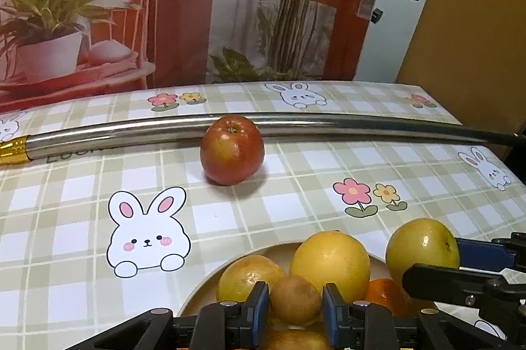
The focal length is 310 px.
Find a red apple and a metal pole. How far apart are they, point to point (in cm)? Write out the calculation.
Red apple: pixel (233, 150), depth ≈ 26.0 cm
Metal pole: pixel (342, 122), depth ≈ 36.6 cm
Offset in the image plane ≈ 12.4 cm
Depth offset = 36.6 - 26.0 = 10.6 cm
Total distance = √(offset in the image plane² + depth offset²) = √(12.4² + 10.6²) = 16.3 cm
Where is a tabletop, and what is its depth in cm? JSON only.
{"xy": [69, 204], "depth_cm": 23.6}
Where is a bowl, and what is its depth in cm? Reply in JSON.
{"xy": [199, 294], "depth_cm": 18.6}
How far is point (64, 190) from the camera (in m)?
0.24
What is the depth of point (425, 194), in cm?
34.1
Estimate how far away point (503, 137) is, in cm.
49.0
